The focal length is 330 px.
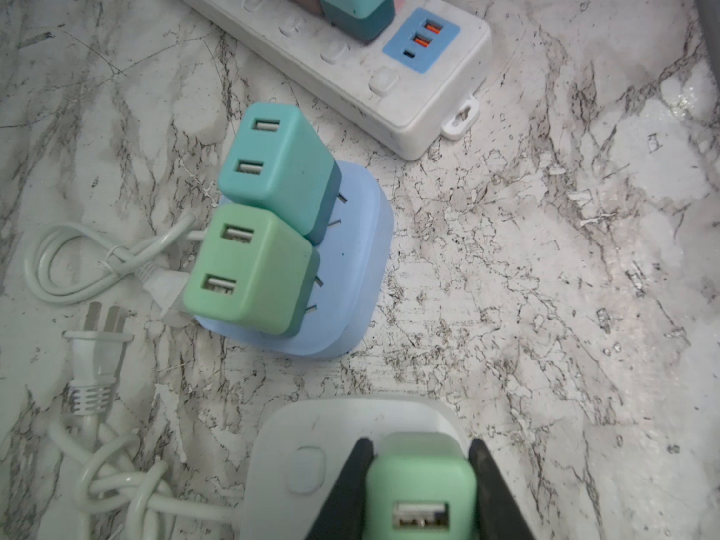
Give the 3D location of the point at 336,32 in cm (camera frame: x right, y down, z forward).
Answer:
(-1.3, -13.2, 19.9)

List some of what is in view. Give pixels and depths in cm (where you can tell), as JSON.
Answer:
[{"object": "blue round power strip", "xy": [355, 285], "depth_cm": 15.5}, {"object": "white square socket block", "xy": [300, 458]}, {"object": "teal plug", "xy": [274, 163], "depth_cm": 12.7}, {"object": "mint green plug", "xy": [419, 504], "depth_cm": 7.1}]

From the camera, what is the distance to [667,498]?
4.54 inches

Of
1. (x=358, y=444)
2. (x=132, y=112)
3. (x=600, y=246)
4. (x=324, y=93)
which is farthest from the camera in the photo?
(x=132, y=112)

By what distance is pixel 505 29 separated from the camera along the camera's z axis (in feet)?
0.646

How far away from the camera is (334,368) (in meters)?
0.178

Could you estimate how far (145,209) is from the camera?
25.1 centimetres

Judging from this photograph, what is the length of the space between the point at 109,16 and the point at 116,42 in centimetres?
3.4

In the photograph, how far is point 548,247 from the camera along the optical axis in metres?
0.156

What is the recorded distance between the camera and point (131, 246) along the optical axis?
9.67 inches

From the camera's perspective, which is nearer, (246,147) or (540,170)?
(246,147)

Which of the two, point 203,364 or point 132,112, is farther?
point 132,112

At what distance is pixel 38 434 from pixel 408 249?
0.792ft

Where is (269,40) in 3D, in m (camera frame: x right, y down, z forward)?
(-0.055, -0.134, 0.217)

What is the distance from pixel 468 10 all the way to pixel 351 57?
9.3 centimetres

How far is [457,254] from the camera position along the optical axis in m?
0.171

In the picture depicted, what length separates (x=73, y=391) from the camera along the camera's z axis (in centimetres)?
22.1

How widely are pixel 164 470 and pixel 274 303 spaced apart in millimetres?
128
